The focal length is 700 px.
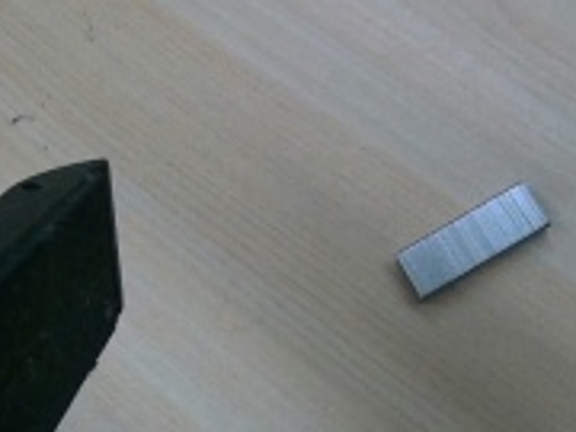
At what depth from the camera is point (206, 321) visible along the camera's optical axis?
17.9 cm

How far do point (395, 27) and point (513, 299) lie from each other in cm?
7.9

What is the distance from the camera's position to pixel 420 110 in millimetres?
180

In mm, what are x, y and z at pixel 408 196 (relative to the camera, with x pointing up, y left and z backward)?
(5, -31, -176)

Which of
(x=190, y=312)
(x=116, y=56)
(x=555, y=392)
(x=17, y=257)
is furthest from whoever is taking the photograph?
(x=116, y=56)

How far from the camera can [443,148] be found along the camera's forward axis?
0.18 metres

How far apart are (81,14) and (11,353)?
0.511ft

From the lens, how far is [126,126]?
0.20m

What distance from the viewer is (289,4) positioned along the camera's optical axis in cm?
19.5

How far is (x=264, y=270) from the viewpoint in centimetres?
17.9

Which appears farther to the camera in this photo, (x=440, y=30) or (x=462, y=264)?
(x=440, y=30)

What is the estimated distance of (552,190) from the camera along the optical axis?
170mm

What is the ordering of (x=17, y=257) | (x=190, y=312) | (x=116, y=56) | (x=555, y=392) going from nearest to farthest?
(x=17, y=257) → (x=555, y=392) → (x=190, y=312) → (x=116, y=56)

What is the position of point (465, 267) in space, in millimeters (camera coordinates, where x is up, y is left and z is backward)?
(-12, -42, -163)

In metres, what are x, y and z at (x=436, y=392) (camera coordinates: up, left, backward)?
(-0.041, -0.035, -0.165)

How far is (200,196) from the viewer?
18.6 centimetres

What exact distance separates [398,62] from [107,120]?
0.08 m

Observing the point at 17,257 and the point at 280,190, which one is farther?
the point at 280,190

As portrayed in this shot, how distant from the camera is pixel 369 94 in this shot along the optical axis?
0.18 meters

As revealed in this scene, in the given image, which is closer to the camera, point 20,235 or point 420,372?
point 20,235

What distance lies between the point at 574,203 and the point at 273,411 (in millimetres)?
89

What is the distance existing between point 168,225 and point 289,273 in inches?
1.38

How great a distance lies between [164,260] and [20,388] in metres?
0.11
